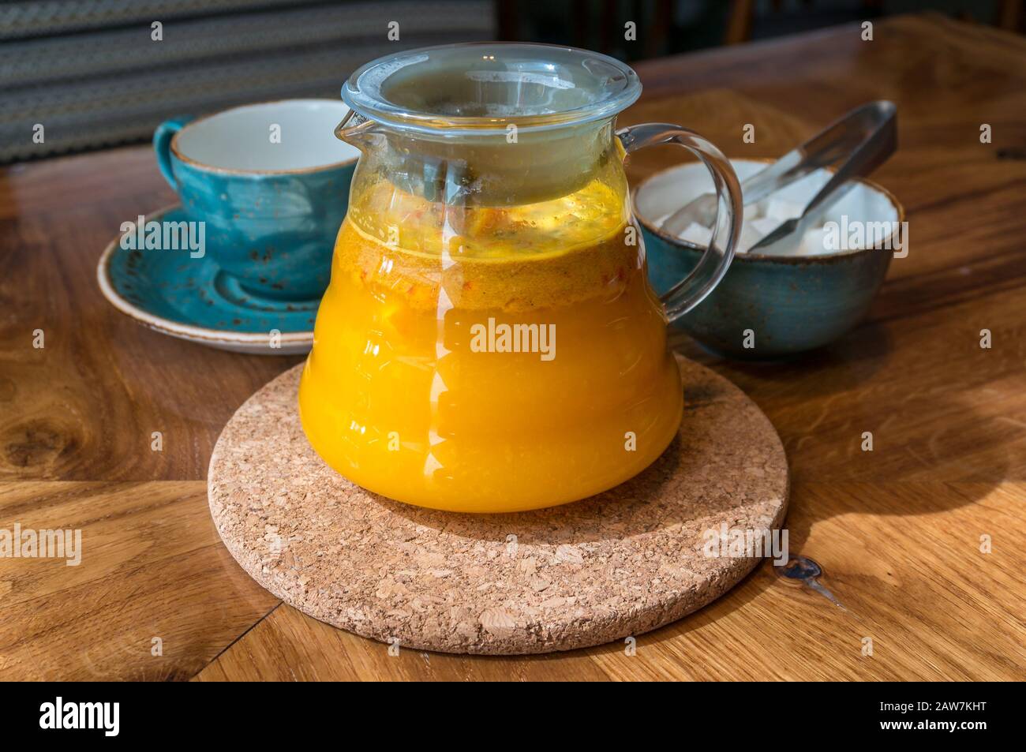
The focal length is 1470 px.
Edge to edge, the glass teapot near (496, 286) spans 12 cm.
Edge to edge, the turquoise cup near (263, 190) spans 9 cm.
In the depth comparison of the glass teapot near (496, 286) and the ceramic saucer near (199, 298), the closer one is the glass teapot.
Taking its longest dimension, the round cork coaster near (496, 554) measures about 18 cm.
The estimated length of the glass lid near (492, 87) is 10 cm.
